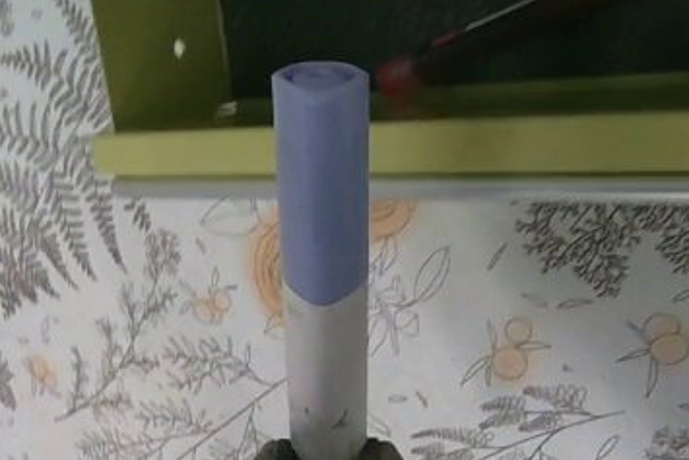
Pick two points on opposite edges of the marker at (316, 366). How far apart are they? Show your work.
True span ≈ 1.2 cm
Opposite edges: (286, 366), (365, 366)
Apparent span = 365 − 286 = 79 px
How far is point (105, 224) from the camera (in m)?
0.331
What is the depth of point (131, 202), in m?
0.320
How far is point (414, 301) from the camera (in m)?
0.271
